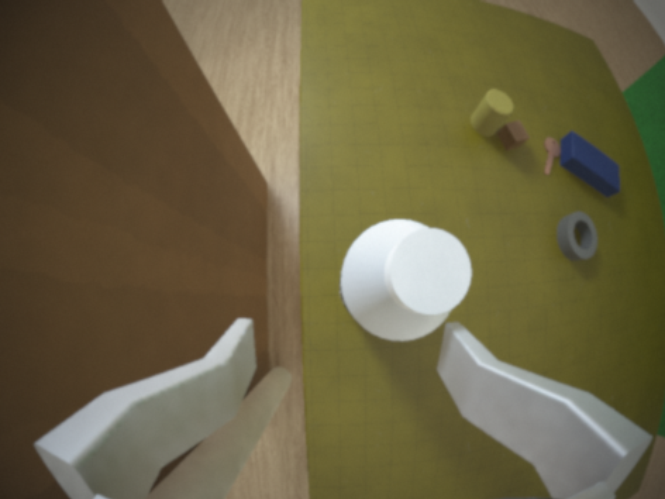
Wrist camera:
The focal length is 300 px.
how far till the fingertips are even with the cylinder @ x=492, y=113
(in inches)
6.3 inches.
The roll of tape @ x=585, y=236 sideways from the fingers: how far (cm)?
27.7 centimeters right.
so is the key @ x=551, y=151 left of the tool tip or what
No.
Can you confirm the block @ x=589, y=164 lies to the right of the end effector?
Yes.
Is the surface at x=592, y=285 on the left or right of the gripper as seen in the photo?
Right.
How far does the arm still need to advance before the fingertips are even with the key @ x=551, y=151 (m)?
0.188 meters.
